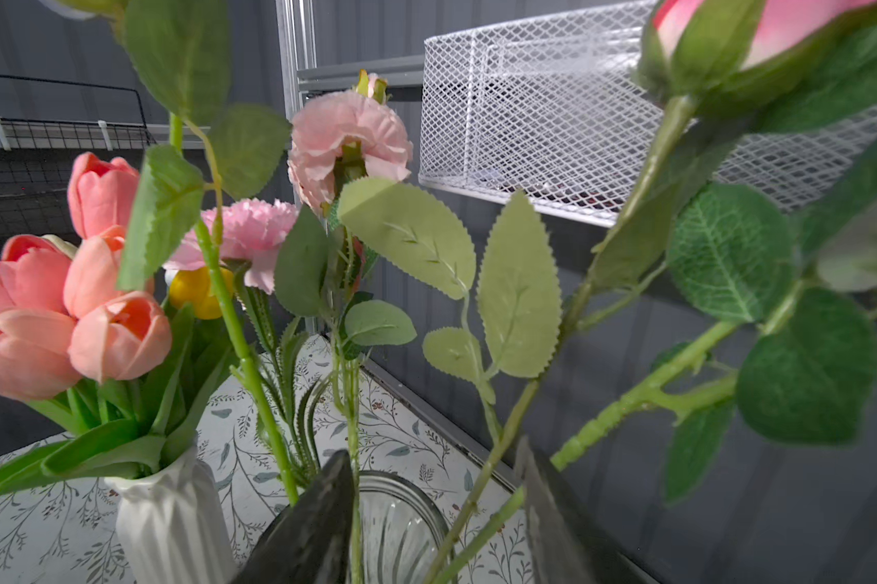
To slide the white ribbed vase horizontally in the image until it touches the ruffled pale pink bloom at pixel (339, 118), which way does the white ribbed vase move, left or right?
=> right
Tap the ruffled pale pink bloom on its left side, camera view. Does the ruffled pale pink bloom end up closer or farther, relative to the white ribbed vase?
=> farther
